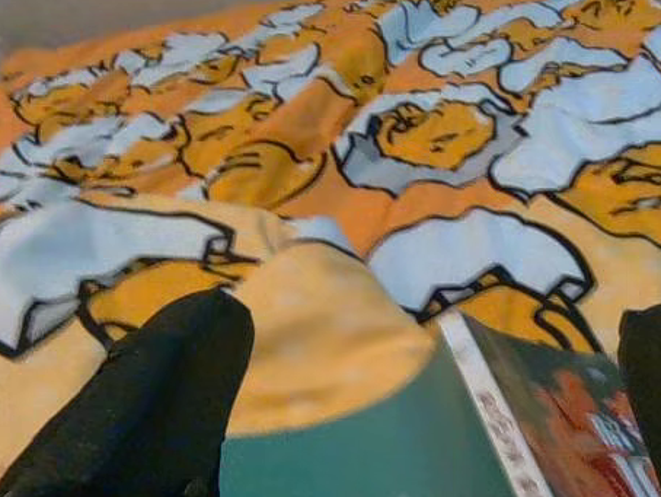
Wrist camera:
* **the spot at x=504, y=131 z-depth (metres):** 0.50
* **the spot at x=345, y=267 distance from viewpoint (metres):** 0.30
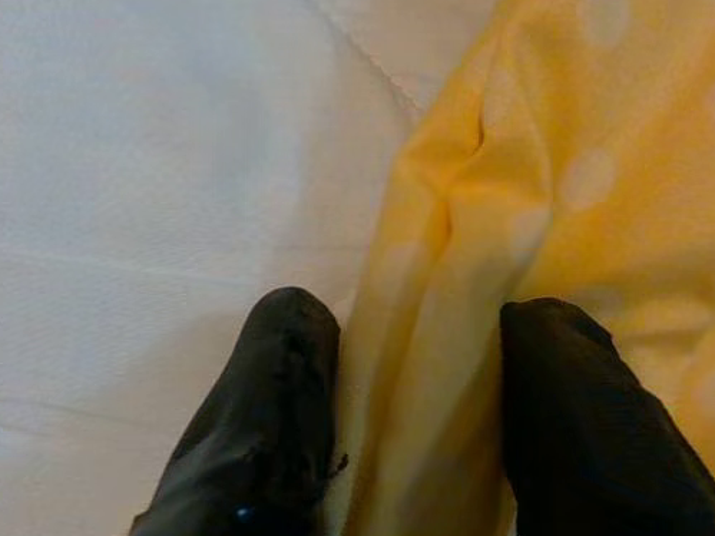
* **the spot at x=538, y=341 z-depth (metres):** 0.08
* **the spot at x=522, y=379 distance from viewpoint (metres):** 0.08
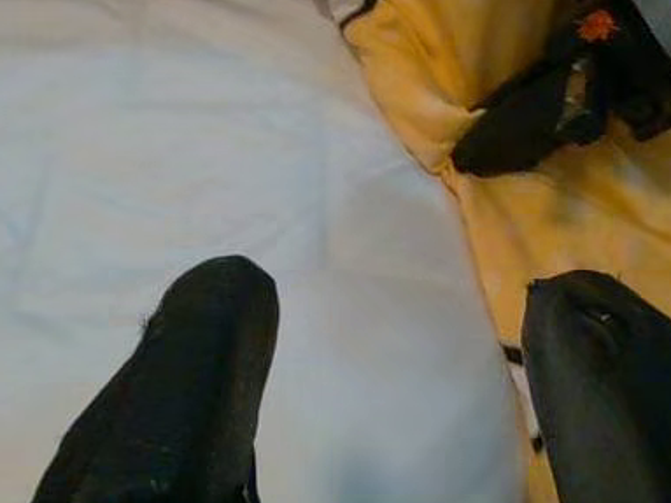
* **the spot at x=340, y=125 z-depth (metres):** 0.33
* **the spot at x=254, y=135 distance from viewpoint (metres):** 0.33
